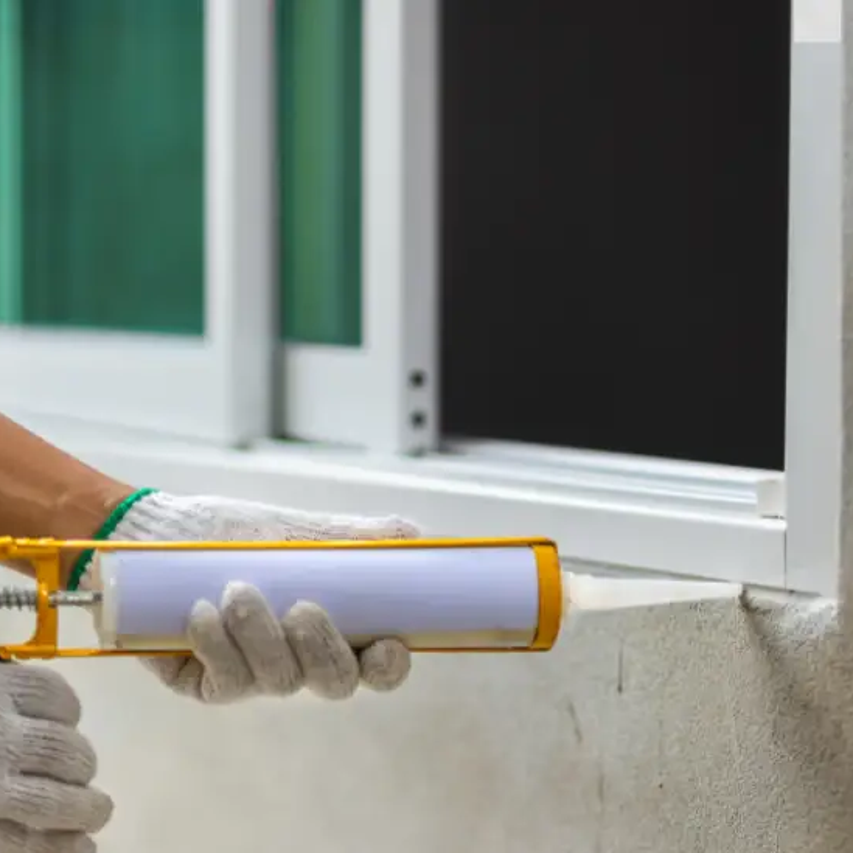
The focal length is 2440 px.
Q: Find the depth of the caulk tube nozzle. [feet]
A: 4.2 feet
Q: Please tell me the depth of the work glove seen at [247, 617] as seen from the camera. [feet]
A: 3.6 feet
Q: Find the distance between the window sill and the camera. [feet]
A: 4.6 feet
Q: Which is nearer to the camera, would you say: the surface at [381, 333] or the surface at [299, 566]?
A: The surface at [299, 566]
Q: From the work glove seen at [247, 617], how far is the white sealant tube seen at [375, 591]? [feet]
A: 0.2 feet
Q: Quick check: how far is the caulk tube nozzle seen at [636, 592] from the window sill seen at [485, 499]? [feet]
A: 0.5 feet
